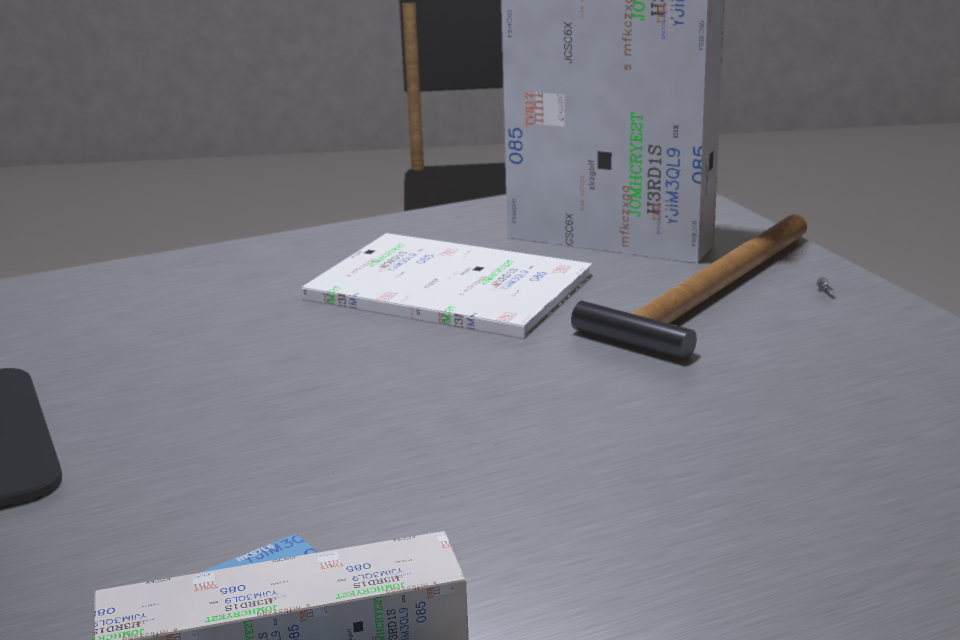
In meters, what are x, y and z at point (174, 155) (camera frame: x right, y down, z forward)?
(-1.082, -0.583, 4.596)

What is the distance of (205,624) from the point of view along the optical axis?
2.045ft

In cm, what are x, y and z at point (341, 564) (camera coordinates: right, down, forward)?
(-7.1, 12.5, 66.5)

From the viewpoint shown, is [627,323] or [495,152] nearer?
[627,323]

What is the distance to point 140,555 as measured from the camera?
2.778 ft

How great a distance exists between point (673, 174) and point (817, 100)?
3582mm

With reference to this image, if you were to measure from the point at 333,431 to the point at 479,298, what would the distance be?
0.820 ft

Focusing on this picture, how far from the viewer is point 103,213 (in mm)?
4078

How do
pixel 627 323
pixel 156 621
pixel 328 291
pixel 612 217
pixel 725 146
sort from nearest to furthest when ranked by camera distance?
pixel 156 621
pixel 627 323
pixel 328 291
pixel 612 217
pixel 725 146

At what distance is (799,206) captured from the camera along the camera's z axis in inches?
154.41

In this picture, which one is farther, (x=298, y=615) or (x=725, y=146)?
(x=725, y=146)

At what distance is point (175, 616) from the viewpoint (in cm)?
63.0

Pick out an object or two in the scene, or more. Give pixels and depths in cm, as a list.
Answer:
- hammer (684, 297): 115.5 cm

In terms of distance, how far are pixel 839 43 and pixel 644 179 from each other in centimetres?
355.7

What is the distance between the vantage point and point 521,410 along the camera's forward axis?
1.01 m

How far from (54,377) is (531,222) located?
0.51 metres

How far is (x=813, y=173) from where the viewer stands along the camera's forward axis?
4211mm

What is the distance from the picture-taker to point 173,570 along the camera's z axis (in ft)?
2.72
